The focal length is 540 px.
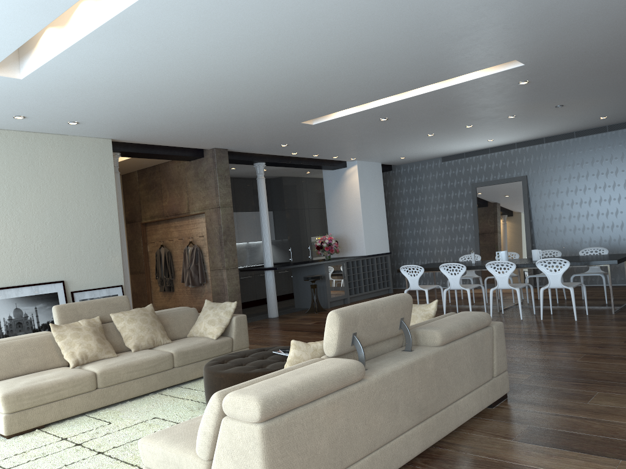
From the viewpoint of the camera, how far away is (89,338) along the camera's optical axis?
16.9 feet

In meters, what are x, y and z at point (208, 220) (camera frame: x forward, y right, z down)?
(8.98, -1.74, -0.23)

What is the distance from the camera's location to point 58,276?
6.75m

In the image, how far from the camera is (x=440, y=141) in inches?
404

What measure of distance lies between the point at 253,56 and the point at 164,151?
4077 mm

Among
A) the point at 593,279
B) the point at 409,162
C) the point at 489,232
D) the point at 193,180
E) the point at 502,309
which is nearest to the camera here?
the point at 502,309

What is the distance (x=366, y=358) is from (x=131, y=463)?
1.66 meters

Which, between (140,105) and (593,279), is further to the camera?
(593,279)

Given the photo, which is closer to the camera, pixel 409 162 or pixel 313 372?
pixel 313 372

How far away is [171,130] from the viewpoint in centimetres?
730

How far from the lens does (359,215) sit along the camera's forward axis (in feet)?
38.5

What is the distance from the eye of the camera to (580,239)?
1052 centimetres

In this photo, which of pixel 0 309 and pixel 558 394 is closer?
pixel 558 394

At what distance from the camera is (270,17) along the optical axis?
3.97 meters

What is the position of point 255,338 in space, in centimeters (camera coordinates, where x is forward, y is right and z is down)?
(794, -85, 153)

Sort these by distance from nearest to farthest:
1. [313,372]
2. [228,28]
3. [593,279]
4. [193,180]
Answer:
[313,372]
[228,28]
[193,180]
[593,279]

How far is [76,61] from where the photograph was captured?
4488 millimetres

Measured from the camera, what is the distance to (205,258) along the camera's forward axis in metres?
9.25

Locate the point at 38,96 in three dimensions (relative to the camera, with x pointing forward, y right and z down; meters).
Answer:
(5.29, -2.68, -1.35)

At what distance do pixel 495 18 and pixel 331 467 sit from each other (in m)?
3.66

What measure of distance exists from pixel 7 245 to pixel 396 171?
899 cm

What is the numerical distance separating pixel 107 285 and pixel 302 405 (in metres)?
5.46

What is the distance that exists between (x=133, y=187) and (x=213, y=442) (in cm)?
871
